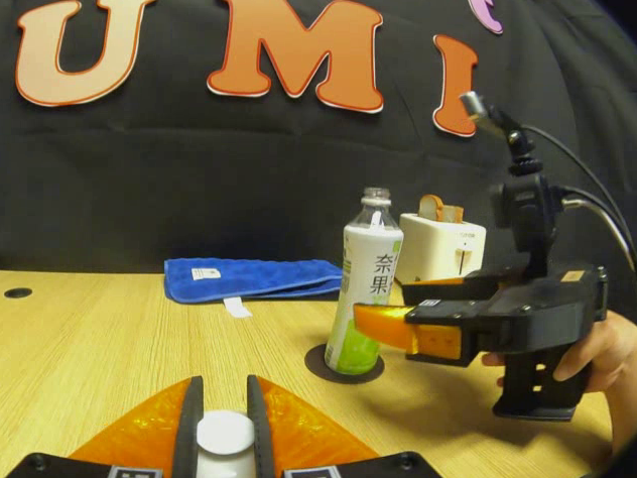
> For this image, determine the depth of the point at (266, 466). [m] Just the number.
0.074
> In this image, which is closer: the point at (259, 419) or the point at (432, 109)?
point at (259, 419)
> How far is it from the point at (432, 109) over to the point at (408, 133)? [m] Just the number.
0.099
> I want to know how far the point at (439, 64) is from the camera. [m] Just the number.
0.616
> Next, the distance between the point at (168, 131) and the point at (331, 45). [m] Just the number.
0.379
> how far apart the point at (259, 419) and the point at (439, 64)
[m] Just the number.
0.807
